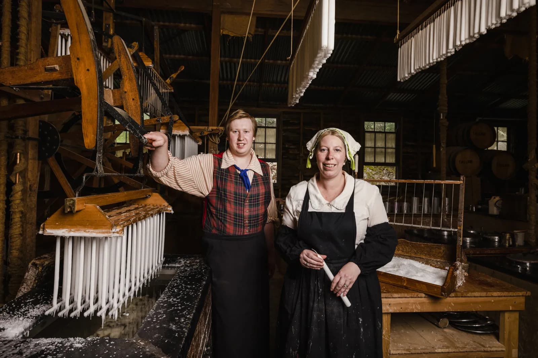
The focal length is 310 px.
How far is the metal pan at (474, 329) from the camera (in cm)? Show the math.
Endpoints: (454, 328), (498, 328)
Real size ≈ 35.8 cm
Size in the image = 498 - 454 = 44 px
Depth = focal length × real size / size in the image = 310 × 35.8 / 44 = 252.2 cm
